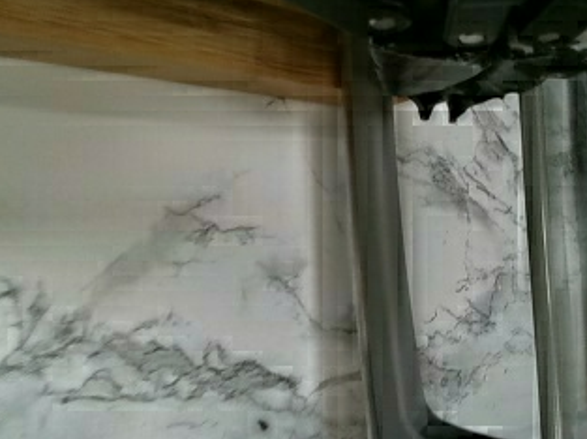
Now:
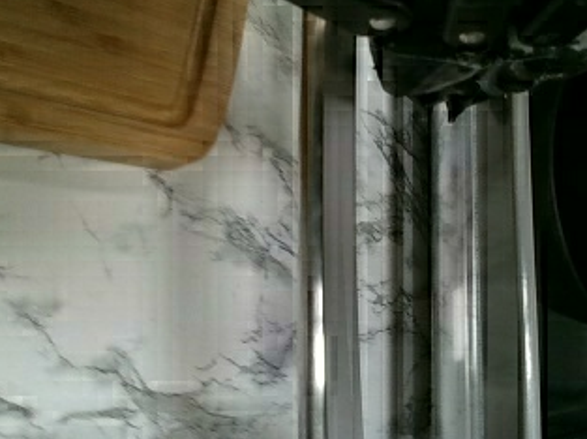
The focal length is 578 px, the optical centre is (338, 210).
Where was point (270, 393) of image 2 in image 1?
[484, 342]
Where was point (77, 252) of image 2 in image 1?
[312, 206]
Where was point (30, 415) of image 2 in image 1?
[293, 385]
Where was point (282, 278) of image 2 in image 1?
[482, 220]
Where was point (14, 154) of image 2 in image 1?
[246, 102]
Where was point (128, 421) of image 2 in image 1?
hidden
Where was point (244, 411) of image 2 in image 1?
[465, 363]
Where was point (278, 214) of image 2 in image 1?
[473, 152]
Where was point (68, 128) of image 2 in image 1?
[310, 66]
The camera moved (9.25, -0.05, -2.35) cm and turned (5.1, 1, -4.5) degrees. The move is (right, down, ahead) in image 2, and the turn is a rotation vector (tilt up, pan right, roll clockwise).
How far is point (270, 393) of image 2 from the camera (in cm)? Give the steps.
Match in image 1: (484, 342)
Lens distortion: small
Without the rotation = (484, 342) rotated by (-5.1, -1, 4.5) degrees = (464, 408)
Shift in x = 464 − 270 = 194 px
Pixels from centre = 464 − 338 = 126 px
Depth = (focal length × move right − pixels from centre × move ahead) ÷ shift = (578 × 9.25 − 126 × (-2.35)) ÷ 194 = (5346.5 − (-296.1)) ÷ 194 = 5642.6 ÷ 194 = 29.1 cm
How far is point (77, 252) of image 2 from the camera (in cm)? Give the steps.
Match in image 1: (312, 206)
Lens distortion: small
Without the rotation = (312, 206) rotated by (-5.1, -1, 4.5) degrees = (300, 255)
Shift in x = 300 − 77 = 223 px
Pixels from centre = 300 − 338 = -38 px
Depth = (focal length × move right − pixels from centre × move ahead) ÷ shift = (578 × 9.25 − (-38) × (-2.35)) ÷ 223 = (5346.5 − 89.3) ÷ 223 = 5257.2 ÷ 223 = 23.6 cm
